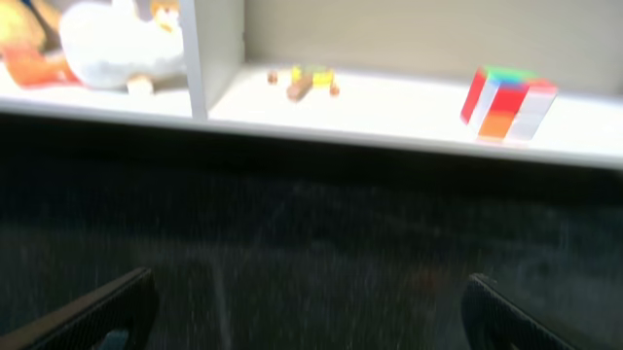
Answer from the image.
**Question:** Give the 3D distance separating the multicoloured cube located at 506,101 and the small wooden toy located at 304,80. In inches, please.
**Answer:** 7.7 inches.

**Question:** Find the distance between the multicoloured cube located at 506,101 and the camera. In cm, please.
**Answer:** 27.2 centimeters.

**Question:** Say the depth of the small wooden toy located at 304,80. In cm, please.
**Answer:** 34.9 centimeters.

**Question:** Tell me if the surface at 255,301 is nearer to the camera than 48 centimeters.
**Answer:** Yes.

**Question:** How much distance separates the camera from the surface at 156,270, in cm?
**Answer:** 25.0 centimeters.

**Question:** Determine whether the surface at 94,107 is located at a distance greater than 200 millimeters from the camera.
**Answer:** Yes.

